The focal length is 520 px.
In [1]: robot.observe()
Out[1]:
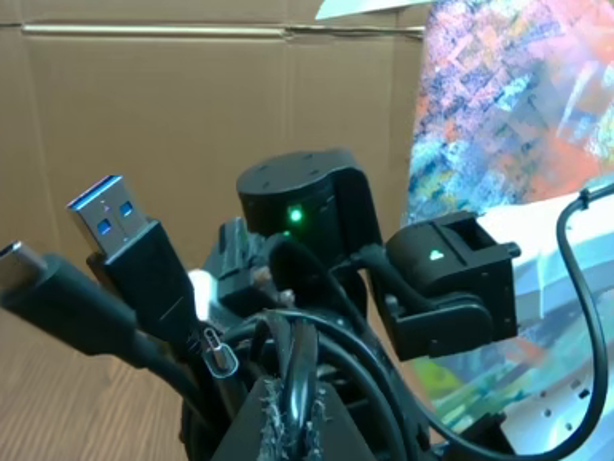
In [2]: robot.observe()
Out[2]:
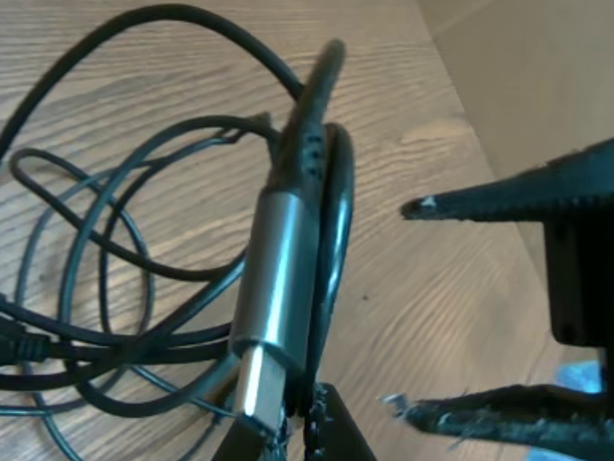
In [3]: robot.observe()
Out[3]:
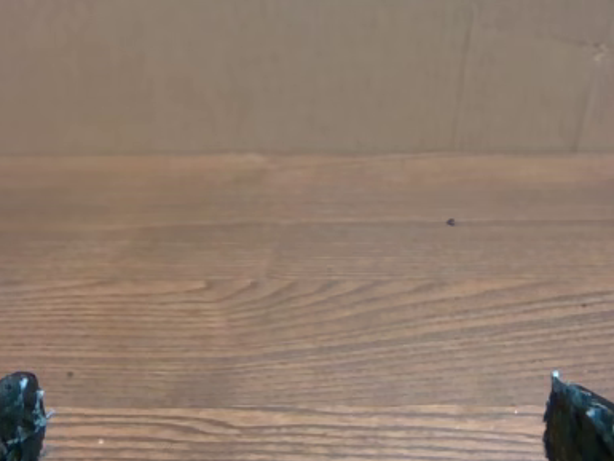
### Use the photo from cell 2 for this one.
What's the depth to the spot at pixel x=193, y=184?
38.9 cm

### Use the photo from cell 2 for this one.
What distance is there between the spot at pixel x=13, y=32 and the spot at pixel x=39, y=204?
11.3 cm

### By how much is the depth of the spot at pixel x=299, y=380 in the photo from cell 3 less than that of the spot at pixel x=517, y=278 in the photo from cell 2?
47.4 cm

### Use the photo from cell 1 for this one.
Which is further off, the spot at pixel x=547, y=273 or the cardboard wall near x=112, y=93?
the cardboard wall near x=112, y=93

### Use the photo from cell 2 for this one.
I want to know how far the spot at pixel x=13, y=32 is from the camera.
31.8 cm

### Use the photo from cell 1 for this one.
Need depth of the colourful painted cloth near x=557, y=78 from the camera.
85.3 cm

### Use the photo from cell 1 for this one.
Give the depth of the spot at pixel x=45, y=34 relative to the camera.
73.1 cm

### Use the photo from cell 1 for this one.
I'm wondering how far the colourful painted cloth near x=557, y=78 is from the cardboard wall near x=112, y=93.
71.4 cm

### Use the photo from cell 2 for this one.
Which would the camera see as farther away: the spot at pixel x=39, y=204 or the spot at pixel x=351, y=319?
the spot at pixel x=351, y=319

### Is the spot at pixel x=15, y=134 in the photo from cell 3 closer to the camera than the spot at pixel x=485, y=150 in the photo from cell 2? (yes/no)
yes

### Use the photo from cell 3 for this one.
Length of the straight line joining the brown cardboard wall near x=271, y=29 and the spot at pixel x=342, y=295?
32.2 cm

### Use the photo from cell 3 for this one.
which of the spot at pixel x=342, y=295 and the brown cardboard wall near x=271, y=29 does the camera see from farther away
the brown cardboard wall near x=271, y=29

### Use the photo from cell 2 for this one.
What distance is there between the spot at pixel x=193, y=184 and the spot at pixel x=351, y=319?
19.4 cm

